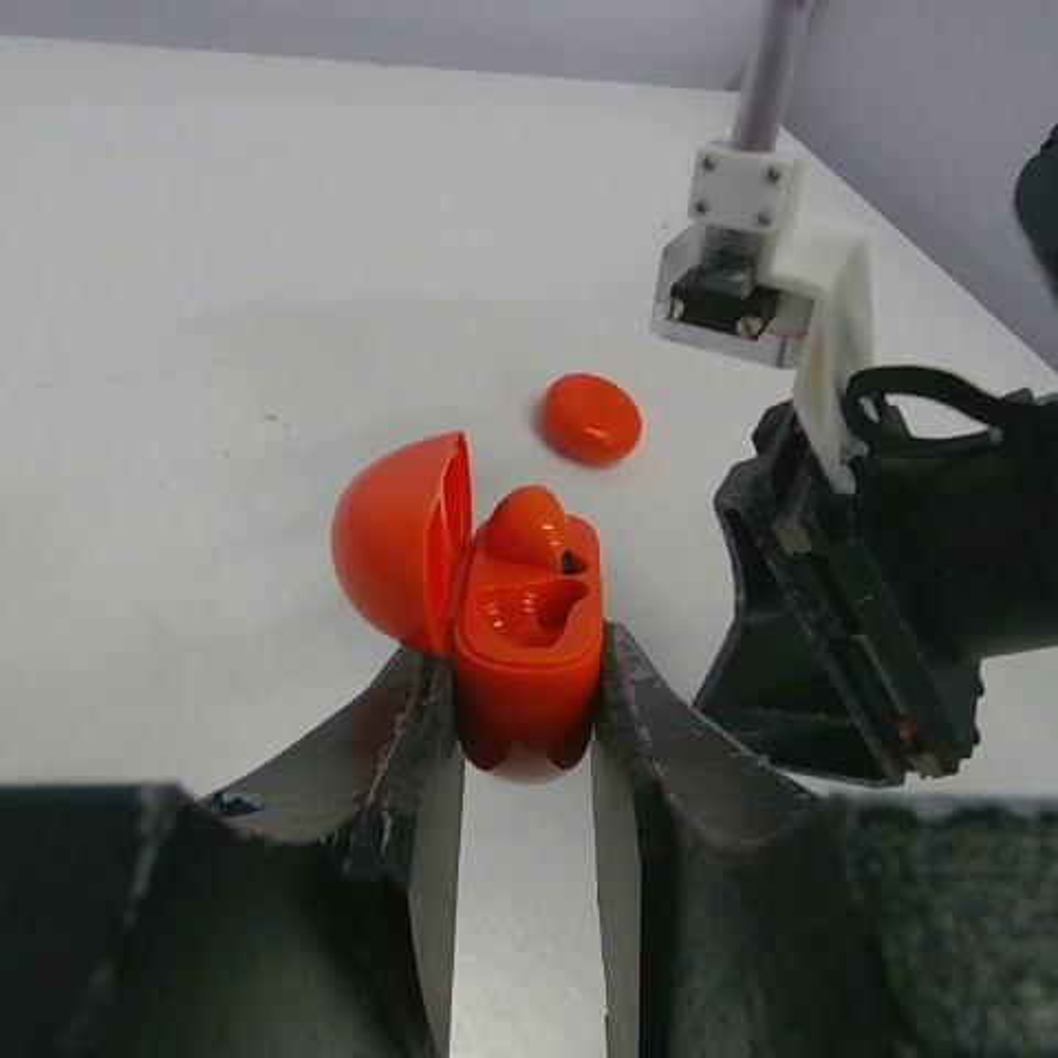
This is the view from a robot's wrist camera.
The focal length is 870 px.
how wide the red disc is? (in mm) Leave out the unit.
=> 49
